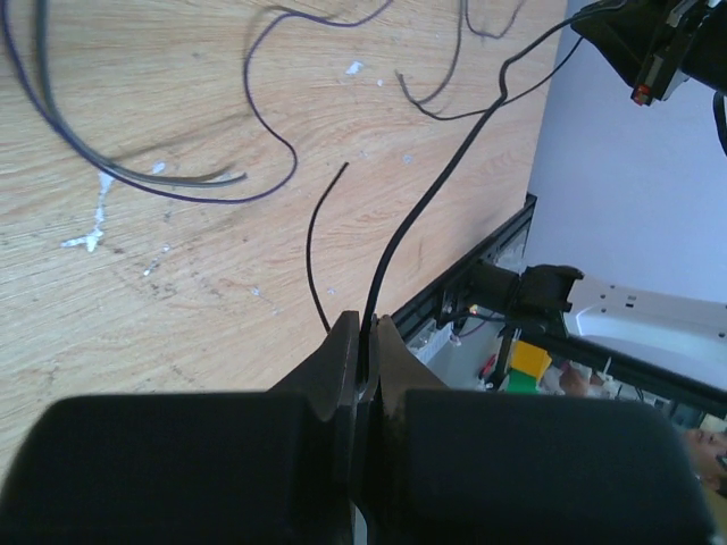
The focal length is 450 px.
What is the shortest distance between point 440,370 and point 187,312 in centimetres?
50.0

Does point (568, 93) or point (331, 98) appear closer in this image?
point (331, 98)

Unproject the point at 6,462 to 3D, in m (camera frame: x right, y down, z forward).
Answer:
(-0.157, 0.083, 0.194)

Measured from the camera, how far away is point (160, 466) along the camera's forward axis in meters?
0.031

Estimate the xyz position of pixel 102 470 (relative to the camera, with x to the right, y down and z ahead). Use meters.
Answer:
(-0.018, 0.014, 0.031)

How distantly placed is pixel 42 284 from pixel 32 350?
0.098 ft

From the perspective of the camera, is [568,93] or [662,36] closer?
[662,36]

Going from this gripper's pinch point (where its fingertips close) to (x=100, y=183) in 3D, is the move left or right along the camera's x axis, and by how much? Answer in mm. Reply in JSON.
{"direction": "left", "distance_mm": 108}

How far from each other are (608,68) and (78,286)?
808 mm

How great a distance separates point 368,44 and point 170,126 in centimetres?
16.7

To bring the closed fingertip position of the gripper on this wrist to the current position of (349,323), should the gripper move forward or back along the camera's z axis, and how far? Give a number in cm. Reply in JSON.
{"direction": "back", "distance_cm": 2.1}

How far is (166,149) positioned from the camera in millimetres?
211

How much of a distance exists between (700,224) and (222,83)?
79.8cm

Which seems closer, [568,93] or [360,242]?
[360,242]

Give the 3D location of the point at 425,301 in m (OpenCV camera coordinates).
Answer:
(0.075, 0.035, 0.548)

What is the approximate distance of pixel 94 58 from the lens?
175mm

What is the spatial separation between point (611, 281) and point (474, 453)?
938 millimetres

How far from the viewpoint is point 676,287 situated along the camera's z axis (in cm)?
78.2

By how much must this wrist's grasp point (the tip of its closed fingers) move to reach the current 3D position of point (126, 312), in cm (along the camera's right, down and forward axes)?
(-11.2, 0.2, 7.0)

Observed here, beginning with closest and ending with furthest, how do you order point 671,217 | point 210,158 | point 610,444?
1. point 610,444
2. point 210,158
3. point 671,217

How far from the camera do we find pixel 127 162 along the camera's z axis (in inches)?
7.79

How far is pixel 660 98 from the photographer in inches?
12.19

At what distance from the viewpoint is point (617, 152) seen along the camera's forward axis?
753 mm

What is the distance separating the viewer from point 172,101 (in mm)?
206

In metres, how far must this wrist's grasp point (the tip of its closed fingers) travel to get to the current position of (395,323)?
0.350

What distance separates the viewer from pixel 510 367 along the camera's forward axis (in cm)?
119.7

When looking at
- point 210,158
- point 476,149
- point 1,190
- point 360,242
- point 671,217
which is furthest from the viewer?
point 671,217
